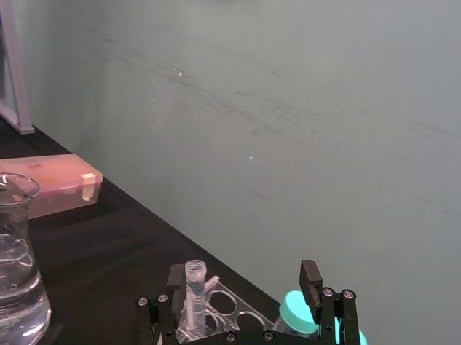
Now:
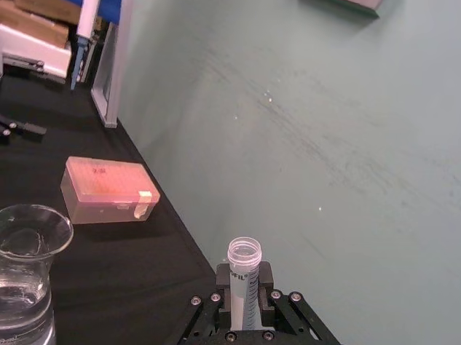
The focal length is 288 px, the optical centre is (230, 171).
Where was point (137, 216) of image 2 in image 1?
[86, 199]
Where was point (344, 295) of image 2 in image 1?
[289, 222]
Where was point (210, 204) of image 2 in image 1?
[153, 188]
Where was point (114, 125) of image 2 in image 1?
[31, 130]
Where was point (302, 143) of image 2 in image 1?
[220, 104]
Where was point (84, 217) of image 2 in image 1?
[34, 211]
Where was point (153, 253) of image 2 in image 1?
[112, 226]
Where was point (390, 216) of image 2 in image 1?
[306, 144]
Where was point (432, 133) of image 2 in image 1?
[318, 67]
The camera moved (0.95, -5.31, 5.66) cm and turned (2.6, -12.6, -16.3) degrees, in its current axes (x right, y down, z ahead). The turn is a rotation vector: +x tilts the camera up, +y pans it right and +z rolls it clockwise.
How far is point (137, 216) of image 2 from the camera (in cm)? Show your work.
Match in image 1: (86, 199)
Lens distortion: small
Without the rotation = (86, 199) rotated by (-2.6, 12.6, 16.3) degrees = (154, 179)
Parallax in y = 179 - 216 = -37 px
Pixels from centre = 179 - 171 = 8 px
Depth = (focal length × move down - pixels from centre × move ahead) / parallax = (288 × (-5.31) - 8 × 5.66) / (-37) = (-1529.28 - 45.28) / (-37) = -1574.56 / (-37) = 42.6 cm
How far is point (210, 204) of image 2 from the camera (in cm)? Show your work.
Match in image 1: (153, 188)
Lens distortion: small
Without the rotation = (153, 188) rotated by (-2.6, 12.6, 16.3) degrees = (214, 187)
Parallax in y = 187 - 204 = -17 px
Pixels from centre = 187 - 171 = 16 px
Depth = (focal length × move down - pixels from centre × move ahead) / parallax = (288 × (-5.31) - 16 × 5.66) / (-17) = (-1529.28 - 90.56) / (-17) = -1619.84 / (-17) = 95.3 cm
